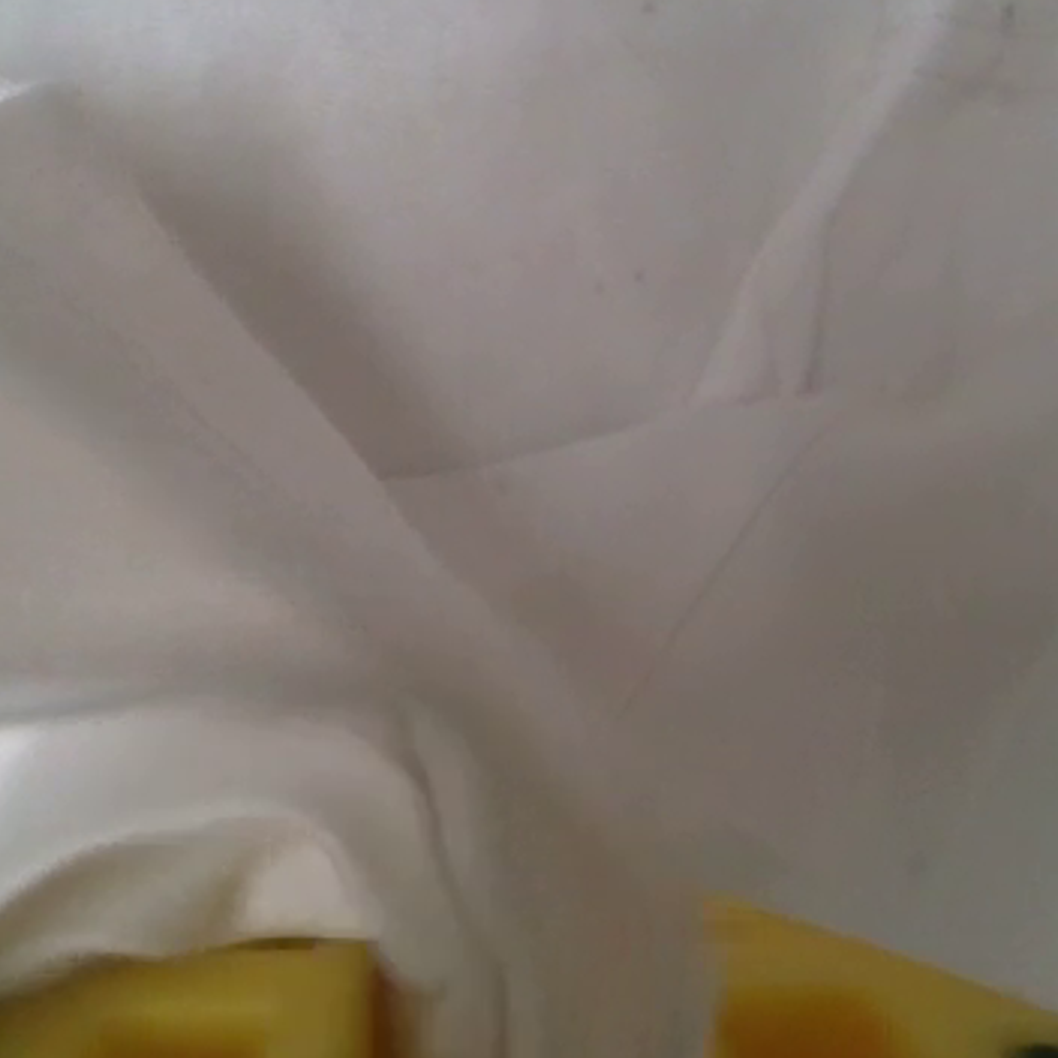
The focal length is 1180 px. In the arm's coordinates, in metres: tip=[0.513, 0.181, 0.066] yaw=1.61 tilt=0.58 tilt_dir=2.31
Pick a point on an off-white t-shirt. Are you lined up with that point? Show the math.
Off-white t-shirt: pixel (404, 362)
Going straight down, the gripper lands at: (299, 764)
Error right in the picture ≈ 0.014 m
Error up in the picture ≈ 0.045 m
Picture right, in the arm's axes = (cos(yaw), sin(yaw)) = (cos(1.61), sin(1.61)) = (-0.039, 0.999)
Picture up, in the arm's axes = (-sin(yaw), cos(yaw)) = (-0.999, -0.039)
Move = error right × picture right + error up × picture up = 0.014 × (-0.039, 0.999) + 0.045 × (-0.999, -0.039) = (-0.046, 0.012) m
Goal = tip + move = (0.513, 0.181) + (-0.046, 0.012) = (0.467, 0.193) m
Distance to move = √((-0.046)² + 0.012²) = 0.048 m
Lined up (within 0.02 m)? 0.048 ≥ 0.02, so no
